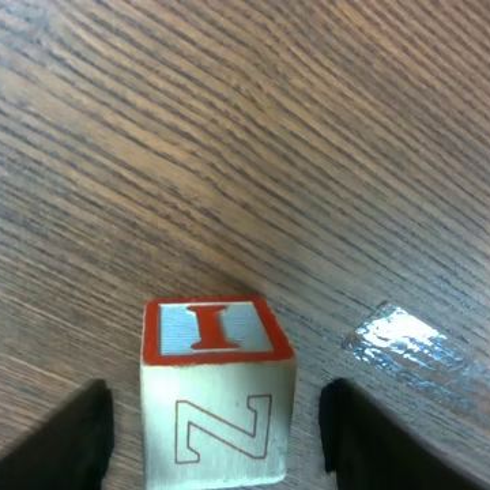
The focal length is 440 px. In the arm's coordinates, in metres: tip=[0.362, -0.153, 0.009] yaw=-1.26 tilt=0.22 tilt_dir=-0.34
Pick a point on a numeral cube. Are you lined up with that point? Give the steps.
Numeral cube: pixel (218, 360)
Where the gripper would land: (219, 402)
Offset right in the picture ≈ -0.002 m
Offset up in the picture ≈ 0.016 m
Picture right, in the arm's axes = (cos(yaw), sin(yaw)) = (cos(-1.26), sin(-1.26)) = (0.306, -0.952)
Picture up, in the arm's axes = (-sin(yaw), cos(yaw)) = (0.952, 0.306)
Move = offset right × picture right + offset up × picture up = -0.002 × (0.306, -0.952) + 0.016 × (0.952, 0.306) = (0.015, 0.007) m
Goal = tip + move = (0.362, -0.153) + (0.015, 0.007) = (0.377, -0.146) m
Length of the move = √(0.015² + 0.007²) = 0.017 m
Lined up (within 0.02 m)? 0.017 < 0.02, so yes
